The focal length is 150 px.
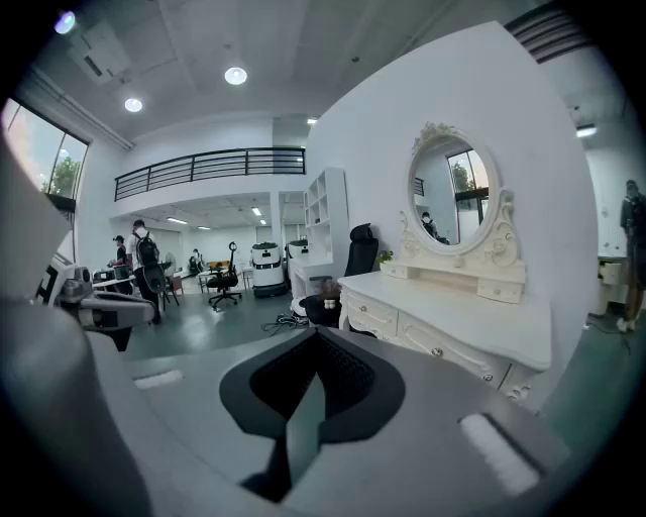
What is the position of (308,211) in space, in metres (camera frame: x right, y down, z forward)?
(-0.227, -0.714, 2.399)

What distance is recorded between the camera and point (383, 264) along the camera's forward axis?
39.82 inches

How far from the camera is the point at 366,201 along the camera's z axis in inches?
54.77

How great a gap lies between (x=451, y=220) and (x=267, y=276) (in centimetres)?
279.6

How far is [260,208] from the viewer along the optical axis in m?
4.34

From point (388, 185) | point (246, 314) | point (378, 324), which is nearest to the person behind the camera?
point (378, 324)

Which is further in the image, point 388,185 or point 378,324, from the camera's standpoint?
point 388,185

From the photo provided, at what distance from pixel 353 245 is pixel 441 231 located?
92.1 cm

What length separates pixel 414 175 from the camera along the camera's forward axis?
783 millimetres

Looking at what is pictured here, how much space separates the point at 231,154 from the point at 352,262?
4112 mm

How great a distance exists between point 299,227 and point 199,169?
10.598 ft

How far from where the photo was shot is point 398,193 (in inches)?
39.81

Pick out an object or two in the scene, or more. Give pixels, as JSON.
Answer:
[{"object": "oval mirror", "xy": [454, 197]}]

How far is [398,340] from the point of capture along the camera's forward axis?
533 mm

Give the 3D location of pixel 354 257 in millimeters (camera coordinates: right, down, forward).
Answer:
(315, 21, 1465)

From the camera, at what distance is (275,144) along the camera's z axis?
3.56 meters

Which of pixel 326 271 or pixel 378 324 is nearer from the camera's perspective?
pixel 378 324

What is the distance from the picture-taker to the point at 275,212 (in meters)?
3.51
